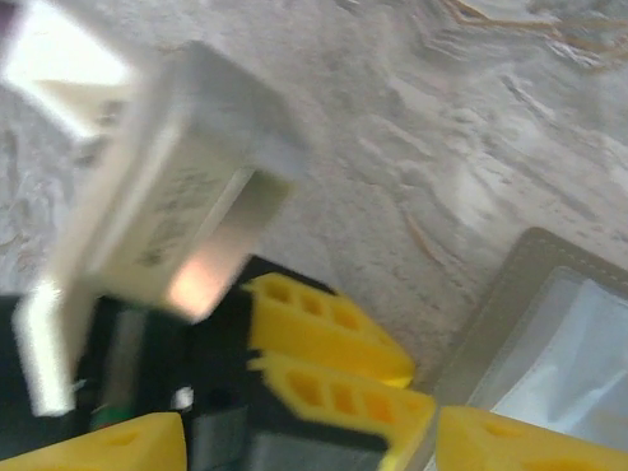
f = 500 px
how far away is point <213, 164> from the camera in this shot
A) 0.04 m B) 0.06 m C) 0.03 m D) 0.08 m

D)

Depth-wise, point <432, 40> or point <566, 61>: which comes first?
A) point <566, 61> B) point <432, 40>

A)

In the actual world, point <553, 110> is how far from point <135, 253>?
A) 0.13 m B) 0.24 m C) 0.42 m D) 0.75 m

A)

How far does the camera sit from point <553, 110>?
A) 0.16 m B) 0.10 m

A)

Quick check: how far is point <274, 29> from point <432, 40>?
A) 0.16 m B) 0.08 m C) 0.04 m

B)

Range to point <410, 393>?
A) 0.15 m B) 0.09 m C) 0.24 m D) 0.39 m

A)

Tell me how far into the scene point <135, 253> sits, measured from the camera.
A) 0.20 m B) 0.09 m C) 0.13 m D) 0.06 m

B)

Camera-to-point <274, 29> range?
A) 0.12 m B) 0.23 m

B)

